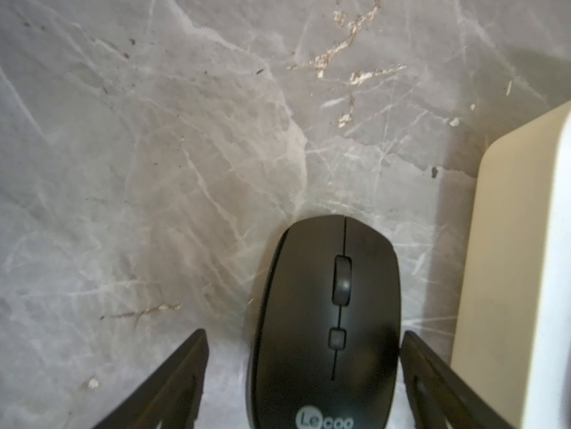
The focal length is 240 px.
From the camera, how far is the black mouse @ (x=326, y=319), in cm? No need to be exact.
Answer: 9 cm.
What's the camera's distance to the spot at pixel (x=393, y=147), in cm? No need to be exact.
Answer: 12 cm.
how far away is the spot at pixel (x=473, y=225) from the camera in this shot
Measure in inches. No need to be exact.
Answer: 4 in.
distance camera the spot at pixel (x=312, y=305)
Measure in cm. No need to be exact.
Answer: 9 cm.
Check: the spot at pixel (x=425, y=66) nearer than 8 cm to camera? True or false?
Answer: False.
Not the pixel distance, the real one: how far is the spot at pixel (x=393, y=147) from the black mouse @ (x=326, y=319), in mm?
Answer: 82 mm.
